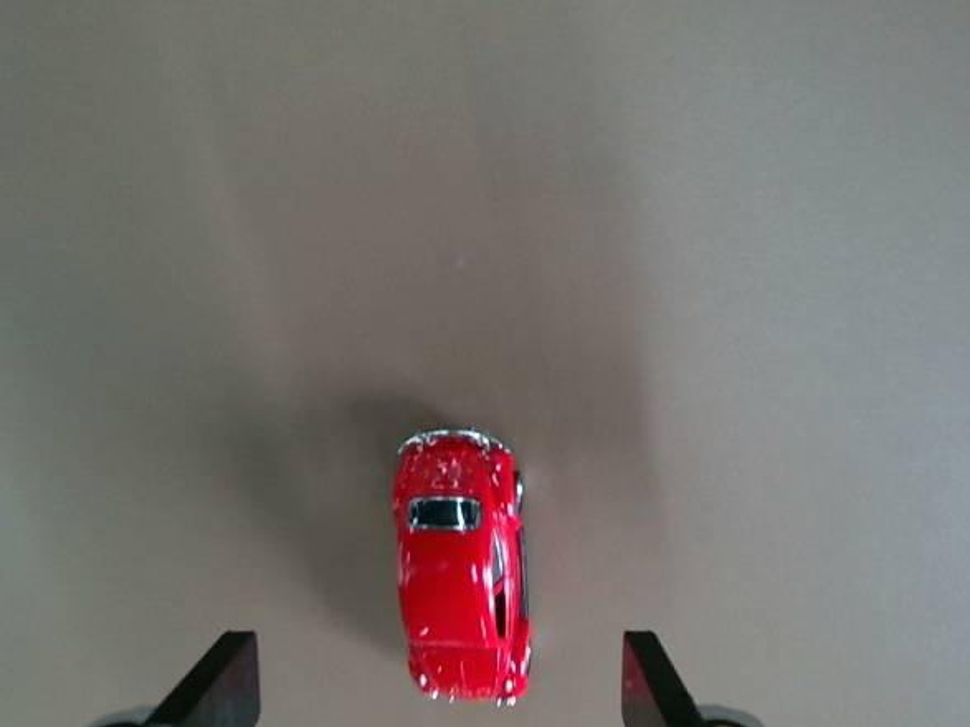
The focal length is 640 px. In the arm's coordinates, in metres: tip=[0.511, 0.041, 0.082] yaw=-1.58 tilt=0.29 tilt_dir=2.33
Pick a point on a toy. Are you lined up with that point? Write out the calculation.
Toy: at (460, 486)
Spot straight below the gripper: (480, 552)
Error right in the image ~ -0.007 m
Error up in the image ~ 0.021 m
Image right, in the arm's axes = (cos(yaw), sin(yaw)) = (cos(-1.58), sin(-1.58)) = (-0.009, -1.000)
Image up, in the arm's axes = (-sin(yaw), cos(yaw)) = (1.000, -0.009)
Move = error right * image right + error up * image up = -0.007 * (-0.009, -1.000) + 0.021 * (1.000, -0.009) = (0.021, 0.007) m
Goal = tip + move = (0.511, 0.041) + (0.021, 0.007) = (0.532, 0.048) m
Distance to move = sqrt(0.021**2 + 0.007**2) = 0.022 m
Lined up (within 0.02 m)? 0.022 >= 0.02, so no
